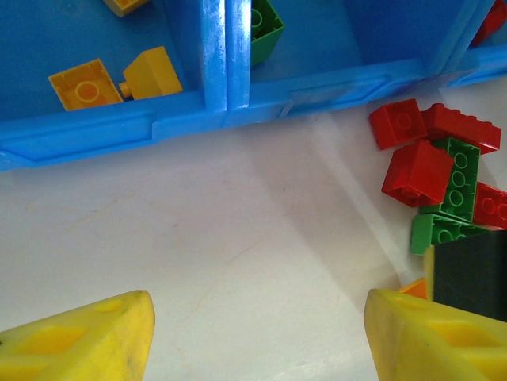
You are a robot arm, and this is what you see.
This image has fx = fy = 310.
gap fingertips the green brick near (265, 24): 190 mm
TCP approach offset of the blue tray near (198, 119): 104 mm
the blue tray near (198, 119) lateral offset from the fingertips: 33 mm left
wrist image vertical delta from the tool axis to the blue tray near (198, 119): 32 mm up
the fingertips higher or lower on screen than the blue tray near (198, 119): lower
